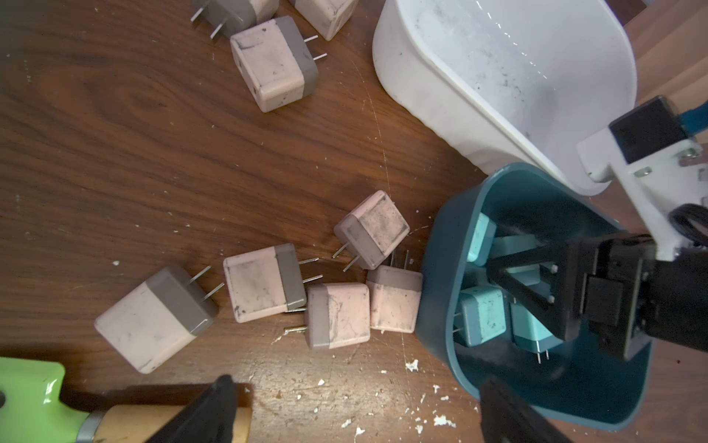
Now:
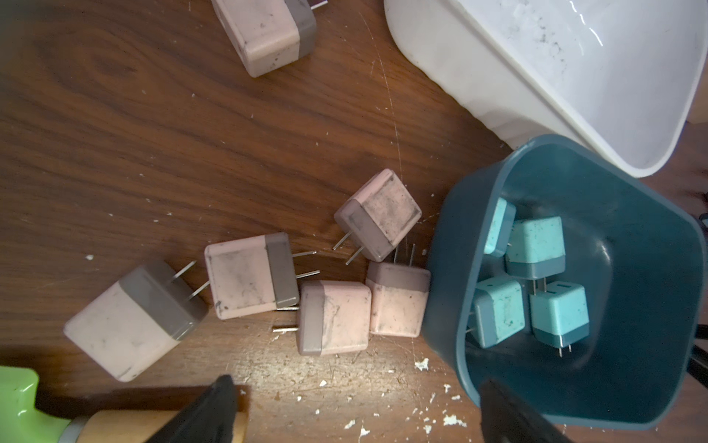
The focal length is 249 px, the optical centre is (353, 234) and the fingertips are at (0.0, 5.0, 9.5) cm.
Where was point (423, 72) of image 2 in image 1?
[406, 109]
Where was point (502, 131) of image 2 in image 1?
[474, 158]
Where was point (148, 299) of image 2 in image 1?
[170, 298]
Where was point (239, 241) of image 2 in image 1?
[253, 252]
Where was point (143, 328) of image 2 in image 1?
[164, 323]
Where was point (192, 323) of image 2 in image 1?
[207, 320]
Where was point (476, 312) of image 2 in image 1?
[463, 313]
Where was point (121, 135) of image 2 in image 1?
[150, 158]
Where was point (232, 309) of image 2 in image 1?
[249, 313]
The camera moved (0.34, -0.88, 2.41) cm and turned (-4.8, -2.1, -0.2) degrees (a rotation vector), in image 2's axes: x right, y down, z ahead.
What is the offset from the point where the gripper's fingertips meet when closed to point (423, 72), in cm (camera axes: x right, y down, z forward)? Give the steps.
Match in image 1: (406, 109)
Lens distortion: small
With the camera's turn undone = (406, 109) rotated by (4.8, 2.1, 0.2) degrees = (419, 81)
Parallax in y = 81 - 72 = 9 px, too small to triangulate
Depth ≈ 19.0 cm
Right of the camera ≈ 5.3 cm
Down from the camera ≈ -11.6 cm
Offset = (right, down, depth) - fingertips = (5.3, -11.6, 19.0) - (0.0, 5.0, 9.5) = (5.3, -16.6, 9.5) cm
Between the fingers? no
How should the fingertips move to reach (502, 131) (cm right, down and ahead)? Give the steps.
Match in image 1: (474, 158)
Lens distortion: small
With the camera's turn undone = (474, 158) rotated by (4.8, 2.1, 0.2) degrees = (490, 133)
Parallax in x = 490 - 502 = -12 px
Pixels from centre = 490 - 353 = 137 px
Depth = (focal length · move right - pixels from centre · move ahead) / parallax = (249 · 0.34 - 137 · 2.41) / (-12) = (84.66 - 330.17) / (-12) = -245.51 / (-12) = 20.5 cm
Right of the camera ≈ 12.3 cm
Down from the camera ≈ -7.9 cm
Offset = (right, down, depth) - fingertips = (12.3, -7.9, 20.5) - (0.0, 5.0, 9.5) = (12.3, -12.9, 11.0) cm
Between the fingers? no
